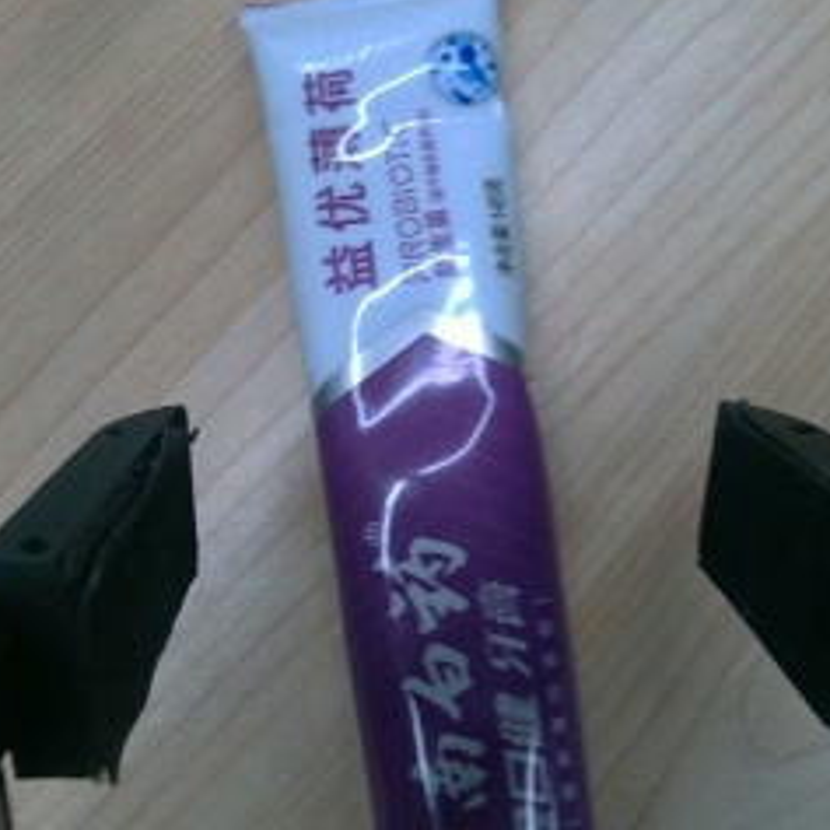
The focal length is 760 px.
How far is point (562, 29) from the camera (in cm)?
13.4
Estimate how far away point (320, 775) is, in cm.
13.0
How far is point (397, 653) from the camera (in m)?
0.11
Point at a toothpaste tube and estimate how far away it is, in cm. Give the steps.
Pixel: (436, 464)
Endpoints: (317, 426), (530, 402)
Span in the image = √((530 − 317)² + (426 − 402)²) = 214 px
Actual span ≈ 3.2 cm
Depth = focal length × actual span / span in the image = 760 × 3.2 / 214 = 11.4 cm
